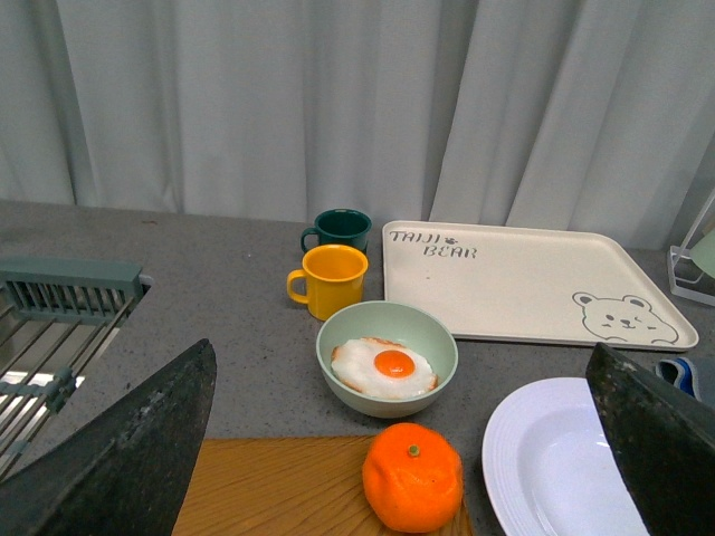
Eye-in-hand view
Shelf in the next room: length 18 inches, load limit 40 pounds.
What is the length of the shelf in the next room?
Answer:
The shelf in the next room is 18 inches long.
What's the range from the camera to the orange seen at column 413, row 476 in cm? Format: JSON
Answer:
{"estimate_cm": 30.2}
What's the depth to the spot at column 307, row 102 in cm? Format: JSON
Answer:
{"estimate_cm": 64.1}
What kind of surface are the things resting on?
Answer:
They are on a dark grey, speckled countertop, with a wooden board at the front.
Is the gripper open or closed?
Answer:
The gripper is open, with its two dark fingers wide apart.
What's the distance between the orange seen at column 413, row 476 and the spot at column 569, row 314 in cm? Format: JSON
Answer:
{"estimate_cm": 36.5}
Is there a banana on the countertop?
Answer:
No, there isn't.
